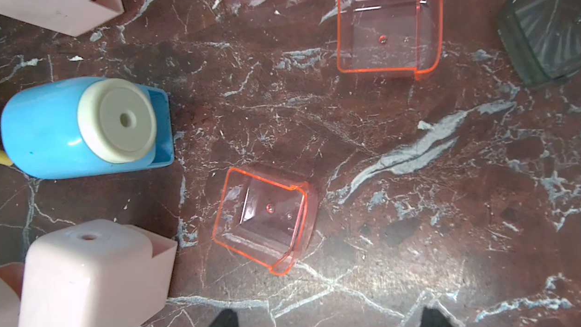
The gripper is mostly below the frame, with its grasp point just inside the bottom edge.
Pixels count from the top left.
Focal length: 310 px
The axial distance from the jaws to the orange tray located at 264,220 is 13 centimeters.
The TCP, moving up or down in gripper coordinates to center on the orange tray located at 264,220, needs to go 6 centimeters down.
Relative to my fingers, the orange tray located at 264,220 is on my left.
